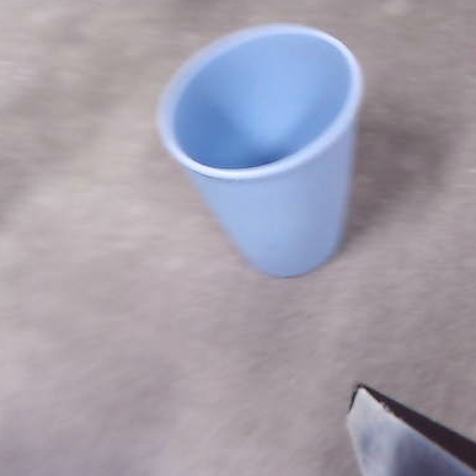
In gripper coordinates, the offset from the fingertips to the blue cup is 0.049 m to the right, 0.054 m up and 0.175 m forward.
